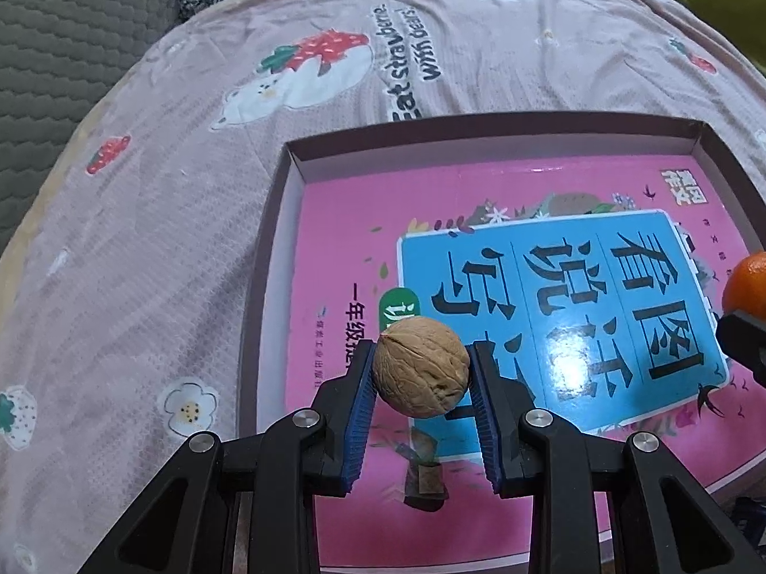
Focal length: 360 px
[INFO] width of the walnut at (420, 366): 2.9 cm
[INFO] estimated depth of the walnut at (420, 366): 9.7 cm
